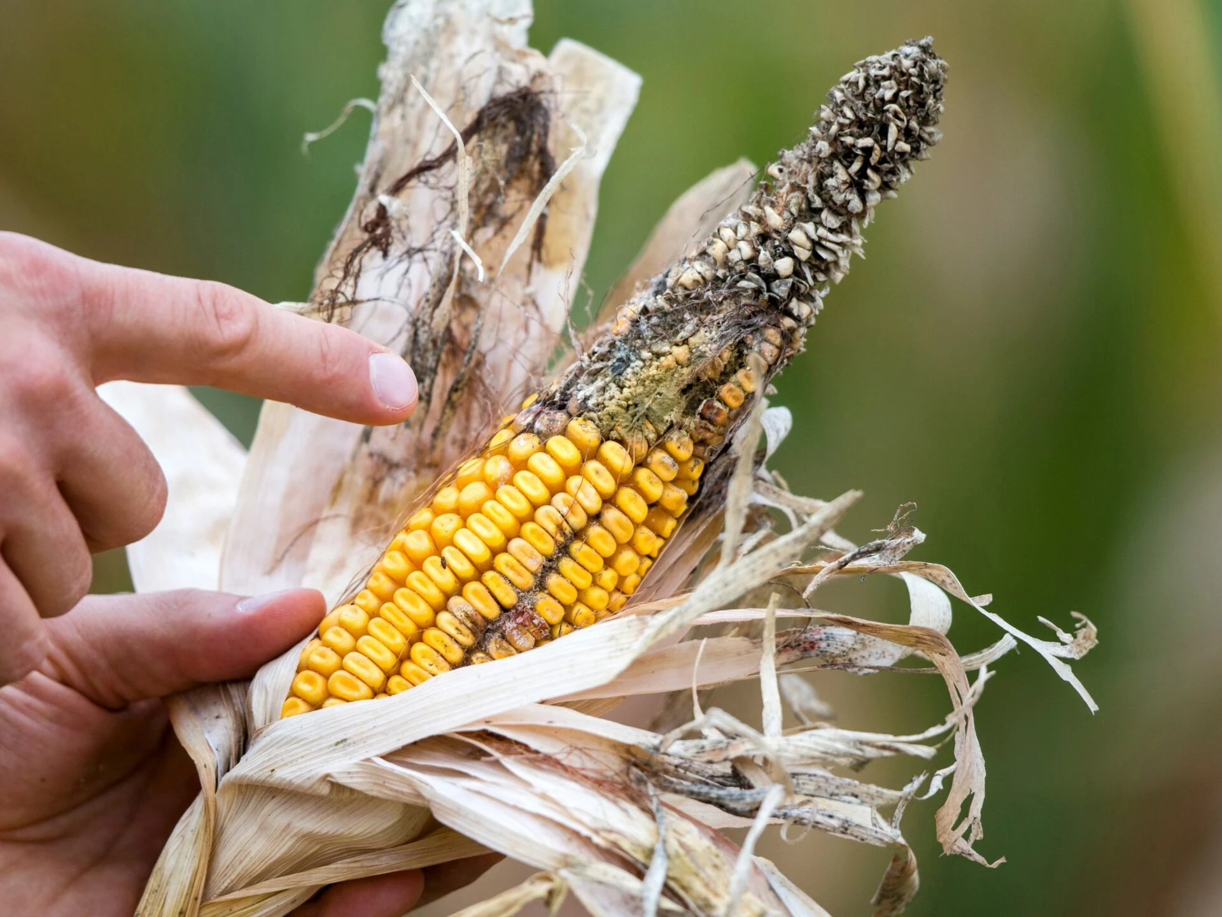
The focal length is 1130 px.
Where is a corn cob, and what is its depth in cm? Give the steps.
Position in the image: (630, 416)
Edge pixels: (293, 715), (942, 64)
Apparent size = sqrt((942 - 293)**2 + (715 - 64)**2) = 919 px
Physical size ~ 17.5 cm
Distance from the camera = focal length * physical size / apparent size = 1130 * 17.5 / 919 = 21.5 cm
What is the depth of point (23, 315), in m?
0.173
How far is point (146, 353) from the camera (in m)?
0.184
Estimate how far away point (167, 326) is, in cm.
18.2
